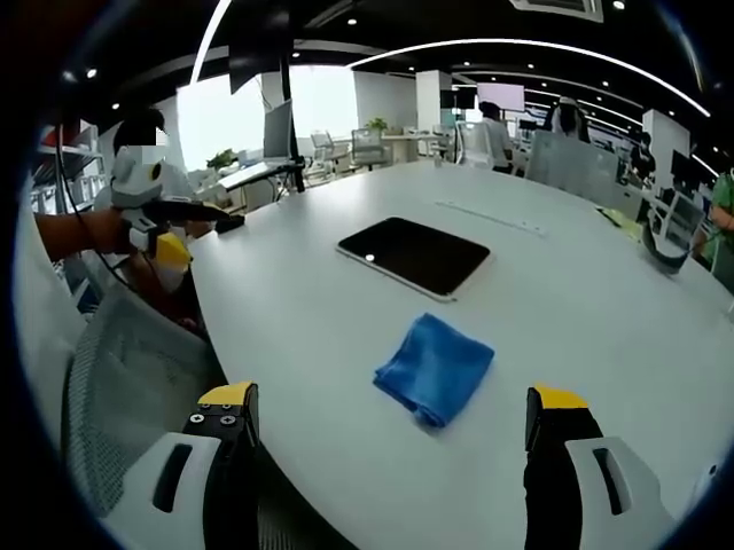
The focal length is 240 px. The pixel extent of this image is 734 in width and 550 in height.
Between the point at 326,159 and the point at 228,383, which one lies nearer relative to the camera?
the point at 228,383

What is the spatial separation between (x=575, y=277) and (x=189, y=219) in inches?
24.65

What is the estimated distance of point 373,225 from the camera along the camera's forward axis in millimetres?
488

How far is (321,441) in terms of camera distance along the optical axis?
0.17 metres

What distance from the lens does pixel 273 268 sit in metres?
0.40

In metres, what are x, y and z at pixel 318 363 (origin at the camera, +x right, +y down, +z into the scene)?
(-0.066, 0.087, 0.238)

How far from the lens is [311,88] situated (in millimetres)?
3905

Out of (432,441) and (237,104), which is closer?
(432,441)

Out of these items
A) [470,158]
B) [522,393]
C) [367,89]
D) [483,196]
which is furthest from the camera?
[367,89]

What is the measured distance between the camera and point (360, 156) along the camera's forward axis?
137.91 inches

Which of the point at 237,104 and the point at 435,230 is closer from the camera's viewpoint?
the point at 435,230

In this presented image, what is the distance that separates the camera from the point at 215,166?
6.833 feet

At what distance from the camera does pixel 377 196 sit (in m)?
0.67

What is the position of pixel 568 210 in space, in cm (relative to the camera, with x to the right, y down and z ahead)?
(59.8, -22.6, 58.1)

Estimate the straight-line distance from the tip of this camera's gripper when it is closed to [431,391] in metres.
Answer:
0.08

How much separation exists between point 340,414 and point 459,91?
14.866 feet

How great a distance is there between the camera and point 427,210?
0.56 m

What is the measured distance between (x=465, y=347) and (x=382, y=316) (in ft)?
0.35

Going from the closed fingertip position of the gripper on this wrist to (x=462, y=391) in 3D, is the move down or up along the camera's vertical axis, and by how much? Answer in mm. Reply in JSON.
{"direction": "down", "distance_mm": 40}

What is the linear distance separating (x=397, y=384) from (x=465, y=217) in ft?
1.41

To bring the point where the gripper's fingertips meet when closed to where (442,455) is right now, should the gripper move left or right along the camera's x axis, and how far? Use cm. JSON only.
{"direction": "right", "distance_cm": 3.8}

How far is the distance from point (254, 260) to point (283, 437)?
35.0cm

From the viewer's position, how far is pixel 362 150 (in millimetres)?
3468

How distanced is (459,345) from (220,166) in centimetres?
303.9

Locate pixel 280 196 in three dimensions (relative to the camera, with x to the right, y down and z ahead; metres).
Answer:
(-0.521, -0.438, 1.130)

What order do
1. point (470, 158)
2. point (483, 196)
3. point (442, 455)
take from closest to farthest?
1. point (442, 455)
2. point (483, 196)
3. point (470, 158)

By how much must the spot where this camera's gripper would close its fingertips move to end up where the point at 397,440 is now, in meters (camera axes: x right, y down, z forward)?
(0.002, 0.078, 0.042)
